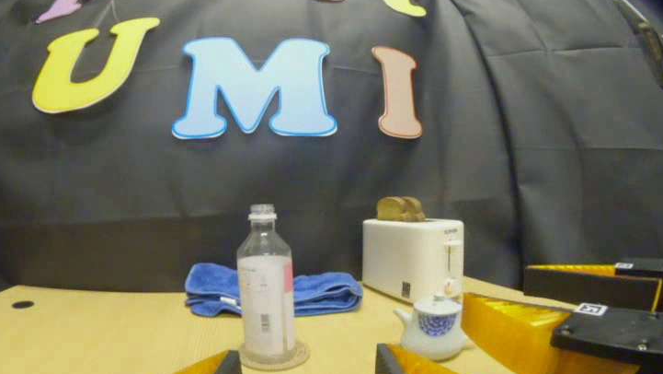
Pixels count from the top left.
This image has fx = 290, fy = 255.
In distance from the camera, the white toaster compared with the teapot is farther.
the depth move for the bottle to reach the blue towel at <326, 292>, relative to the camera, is farther
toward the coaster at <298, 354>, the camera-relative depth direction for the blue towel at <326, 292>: closer
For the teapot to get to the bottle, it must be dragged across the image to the left.
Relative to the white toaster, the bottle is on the left in the image.
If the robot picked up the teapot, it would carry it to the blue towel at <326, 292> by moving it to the left in the frame.
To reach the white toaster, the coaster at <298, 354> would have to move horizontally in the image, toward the right.
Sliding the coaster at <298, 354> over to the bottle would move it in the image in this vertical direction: up.
